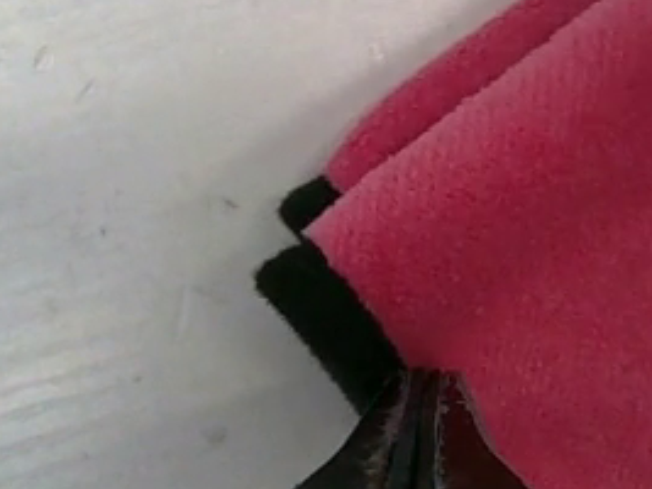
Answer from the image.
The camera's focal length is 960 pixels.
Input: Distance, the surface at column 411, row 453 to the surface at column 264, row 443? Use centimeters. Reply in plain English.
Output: Straight-line distance, the surface at column 411, row 453 to the surface at column 264, row 443: 6.7 centimeters.
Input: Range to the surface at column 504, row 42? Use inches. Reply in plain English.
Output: The camera is separated from the surface at column 504, row 42 by 6.1 inches.
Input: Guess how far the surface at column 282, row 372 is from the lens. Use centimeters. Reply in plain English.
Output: The surface at column 282, row 372 is at a depth of 16.8 centimeters.
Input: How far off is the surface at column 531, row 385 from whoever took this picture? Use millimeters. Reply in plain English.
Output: From where the picture was taken, the surface at column 531, row 385 is about 158 millimeters away.
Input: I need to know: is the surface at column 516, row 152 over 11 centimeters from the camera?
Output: yes
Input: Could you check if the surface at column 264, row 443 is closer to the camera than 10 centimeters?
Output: no
